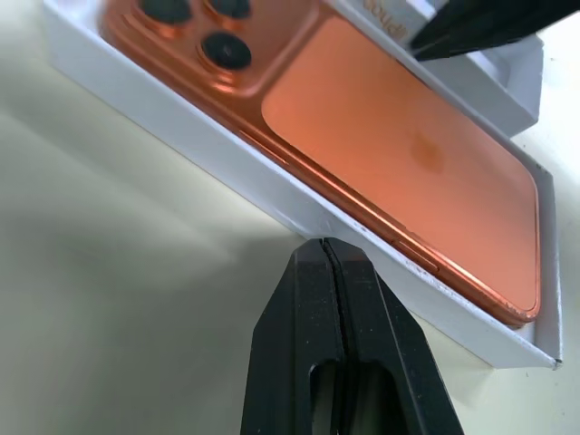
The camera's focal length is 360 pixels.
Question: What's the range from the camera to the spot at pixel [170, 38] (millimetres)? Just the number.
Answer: 91

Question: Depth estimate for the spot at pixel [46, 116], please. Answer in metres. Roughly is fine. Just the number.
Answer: 0.09

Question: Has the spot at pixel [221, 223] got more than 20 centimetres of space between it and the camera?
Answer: No.

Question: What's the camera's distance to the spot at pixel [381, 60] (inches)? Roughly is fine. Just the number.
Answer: 5

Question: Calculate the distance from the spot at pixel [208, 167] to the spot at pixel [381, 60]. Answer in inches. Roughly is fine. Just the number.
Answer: 3

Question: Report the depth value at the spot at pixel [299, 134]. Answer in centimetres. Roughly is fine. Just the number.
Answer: 10

